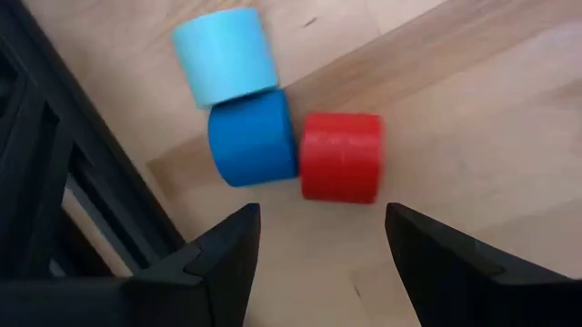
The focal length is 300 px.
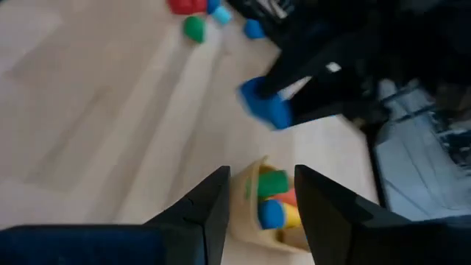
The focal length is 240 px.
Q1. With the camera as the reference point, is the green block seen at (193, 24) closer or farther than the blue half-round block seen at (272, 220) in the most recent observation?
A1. farther

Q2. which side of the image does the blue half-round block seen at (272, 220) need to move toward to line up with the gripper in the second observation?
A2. left

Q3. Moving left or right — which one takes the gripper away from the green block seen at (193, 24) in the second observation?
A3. right

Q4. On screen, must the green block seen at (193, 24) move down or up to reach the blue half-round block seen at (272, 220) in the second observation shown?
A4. down

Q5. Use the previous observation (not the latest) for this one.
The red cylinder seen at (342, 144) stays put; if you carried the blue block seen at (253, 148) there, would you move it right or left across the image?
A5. right

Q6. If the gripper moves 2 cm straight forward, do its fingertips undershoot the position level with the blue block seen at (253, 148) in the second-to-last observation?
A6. No

